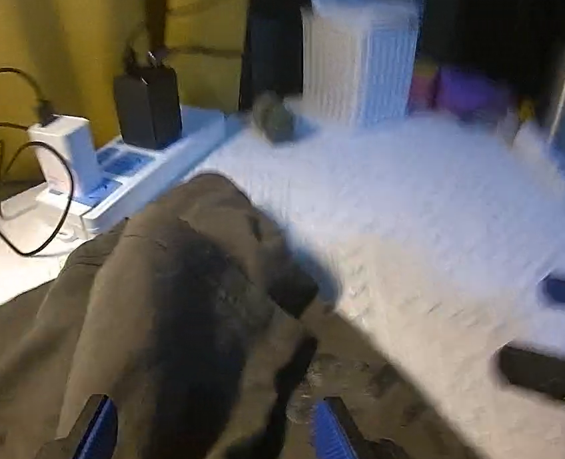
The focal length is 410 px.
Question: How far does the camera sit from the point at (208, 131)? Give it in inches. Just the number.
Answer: 15

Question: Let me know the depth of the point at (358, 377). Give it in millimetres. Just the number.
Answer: 205

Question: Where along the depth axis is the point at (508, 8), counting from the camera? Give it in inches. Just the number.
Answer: 26

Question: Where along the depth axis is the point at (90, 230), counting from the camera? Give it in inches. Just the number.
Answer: 11

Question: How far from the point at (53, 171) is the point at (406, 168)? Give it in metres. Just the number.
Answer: 0.31

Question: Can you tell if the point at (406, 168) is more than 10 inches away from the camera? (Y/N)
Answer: Y

